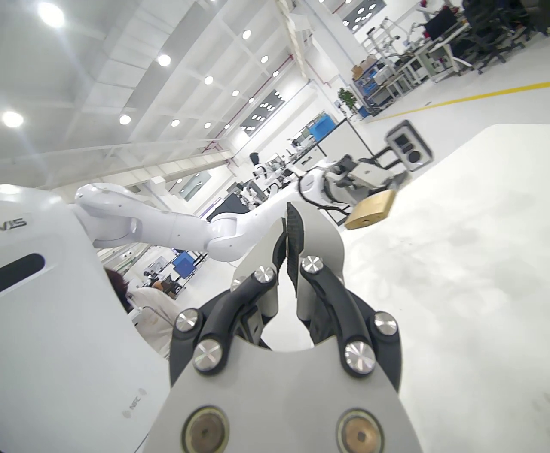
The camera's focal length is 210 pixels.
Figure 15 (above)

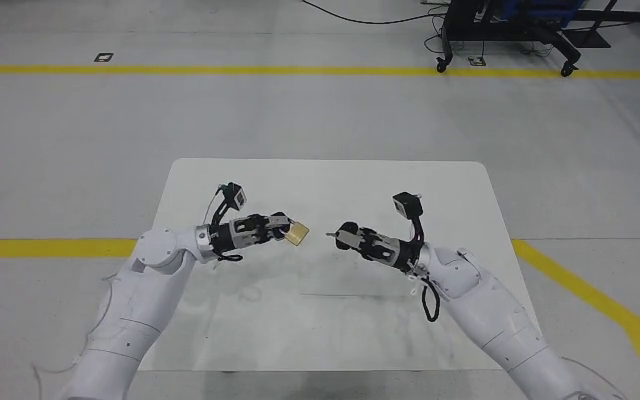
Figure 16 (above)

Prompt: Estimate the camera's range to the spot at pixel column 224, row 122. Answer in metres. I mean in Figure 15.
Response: 5.93 metres

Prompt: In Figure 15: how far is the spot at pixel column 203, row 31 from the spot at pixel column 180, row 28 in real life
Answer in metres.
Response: 0.39 metres

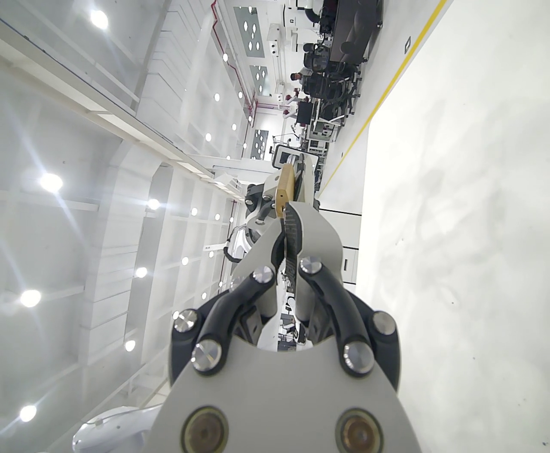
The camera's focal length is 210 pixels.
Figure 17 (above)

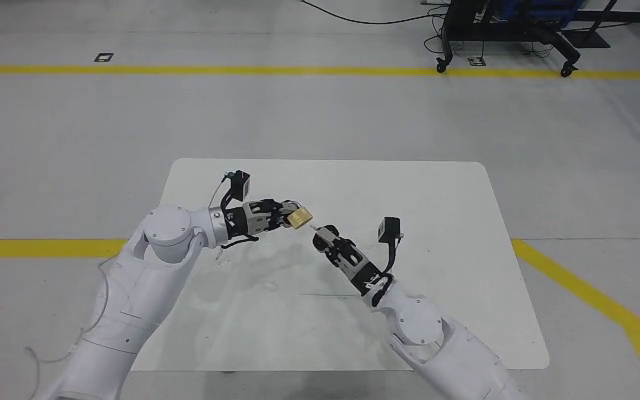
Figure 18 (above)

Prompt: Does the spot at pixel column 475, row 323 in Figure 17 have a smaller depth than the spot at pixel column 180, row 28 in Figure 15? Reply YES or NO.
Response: YES

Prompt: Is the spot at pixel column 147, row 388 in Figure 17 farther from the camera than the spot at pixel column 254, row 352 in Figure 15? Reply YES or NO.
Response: YES

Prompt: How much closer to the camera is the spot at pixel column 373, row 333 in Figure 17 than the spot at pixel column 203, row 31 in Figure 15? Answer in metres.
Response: 3.11 metres

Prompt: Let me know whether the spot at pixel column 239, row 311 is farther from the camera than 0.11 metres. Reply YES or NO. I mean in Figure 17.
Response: NO

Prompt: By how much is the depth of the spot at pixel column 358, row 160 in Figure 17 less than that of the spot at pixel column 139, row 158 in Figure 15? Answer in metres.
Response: 1.53 metres

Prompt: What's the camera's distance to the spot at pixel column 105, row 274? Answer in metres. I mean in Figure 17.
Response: 2.99 metres

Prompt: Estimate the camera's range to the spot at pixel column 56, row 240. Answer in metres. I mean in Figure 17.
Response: 2.39 metres

